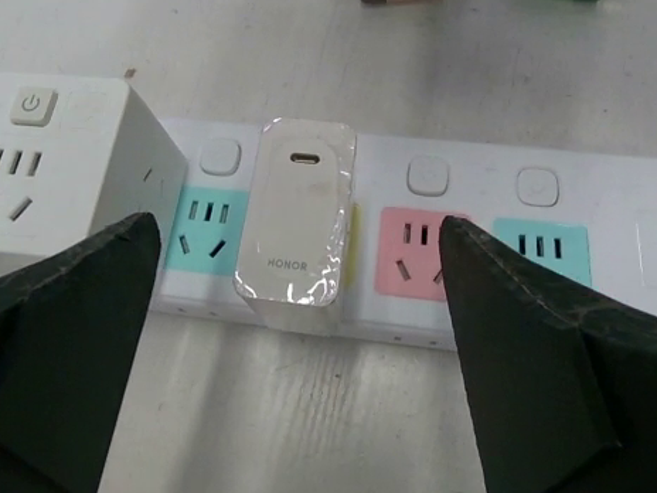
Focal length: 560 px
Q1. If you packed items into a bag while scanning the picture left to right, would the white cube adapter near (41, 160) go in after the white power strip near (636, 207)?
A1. no

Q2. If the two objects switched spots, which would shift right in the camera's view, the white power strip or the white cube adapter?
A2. the white cube adapter

